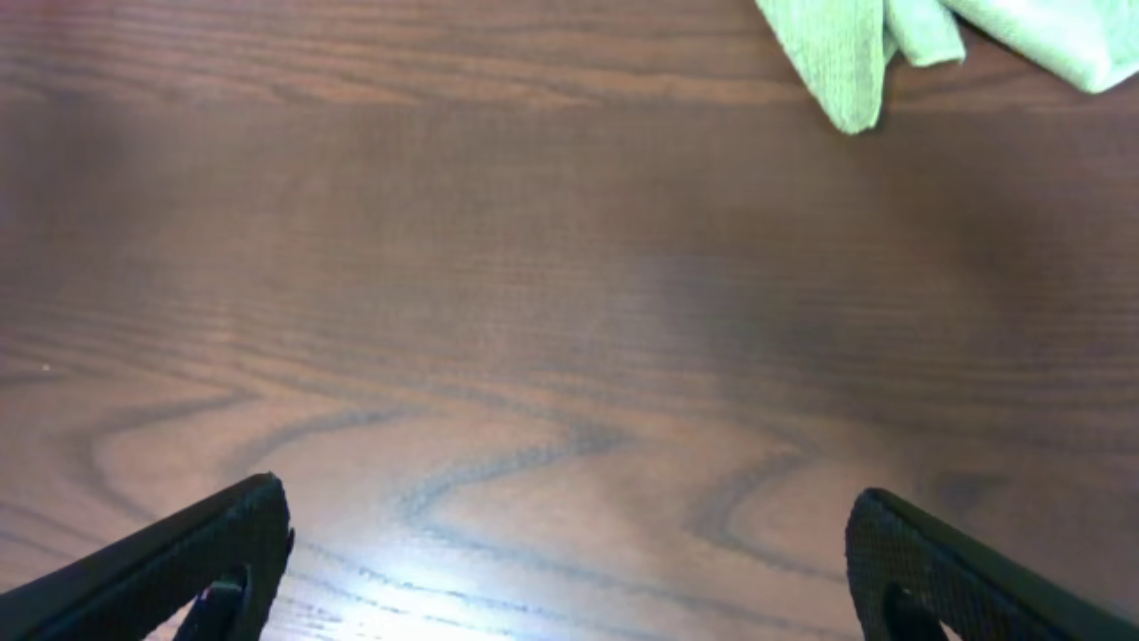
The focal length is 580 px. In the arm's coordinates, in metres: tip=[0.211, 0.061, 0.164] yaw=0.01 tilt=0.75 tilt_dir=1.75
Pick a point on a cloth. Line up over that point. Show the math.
Cloth: at (840, 36)
Where the gripper would land: (626, 513)
Error right in the image ≈ 0.110 m
Error up in the image ≈ 0.217 m
Image right, in the arm's axes = (cos(yaw), sin(yaw)) = (cos(0.01), sin(0.01)) = (1.000, 0.010)
Image up, in the arm's axes = (-sin(yaw), cos(yaw)) = (-0.010, 1.000)
Move = error right * image right + error up * image up = 0.110 * (1.000, 0.010) + 0.217 * (-0.010, 1.000) = (0.108, 0.218) m
New position = tip + move = (0.211, 0.061) + (0.108, 0.218) = (0.319, 0.279) m
Distance to move = sqrt(0.108^2 + 0.218^2) = 0.243 m
Lined up before moving (within 0.02 m)? 0.243 >= 0.02, so no
